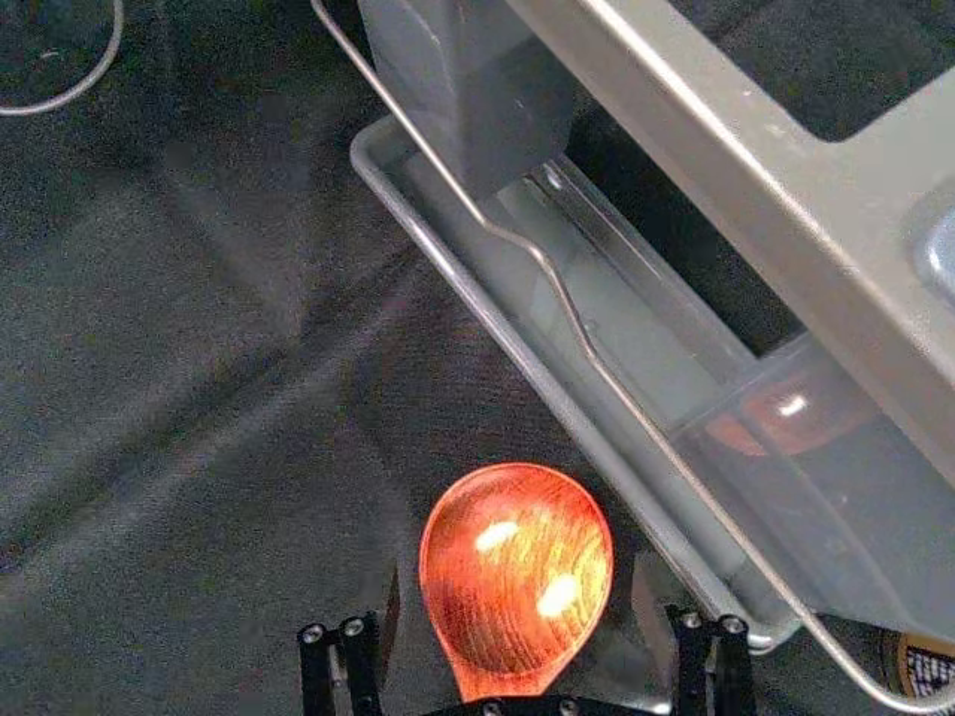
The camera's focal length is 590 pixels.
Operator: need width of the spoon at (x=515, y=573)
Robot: About 0.062 metres.
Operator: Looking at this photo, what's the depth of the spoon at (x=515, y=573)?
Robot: About 0.188 metres.
